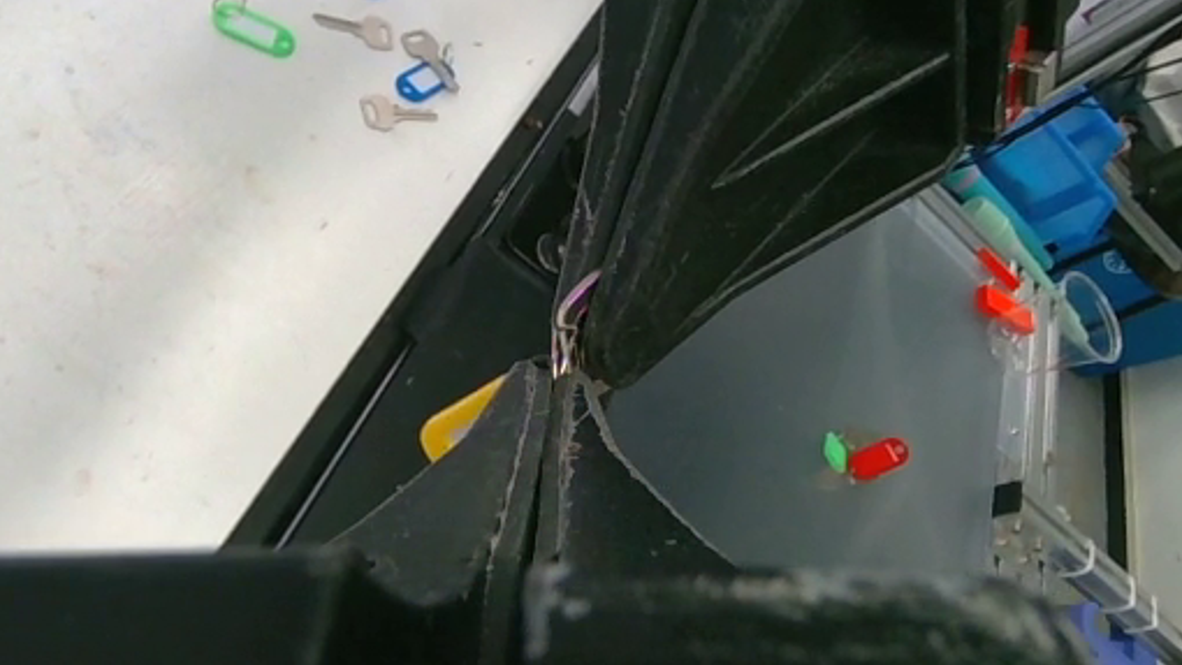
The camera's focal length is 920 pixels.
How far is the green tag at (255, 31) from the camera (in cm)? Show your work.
Actual size ≈ 5.2 cm
Edge pixels: (213, 2), (289, 55)
Size in pixels = √((289 - 213)² + (55 - 2)²) = 93 px
Distance from the camera = focal length · actual size / size in pixels = 920 · 5.2 / 93 = 51.4 cm
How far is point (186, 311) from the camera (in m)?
0.46
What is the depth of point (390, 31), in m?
0.60
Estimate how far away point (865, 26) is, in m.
0.16
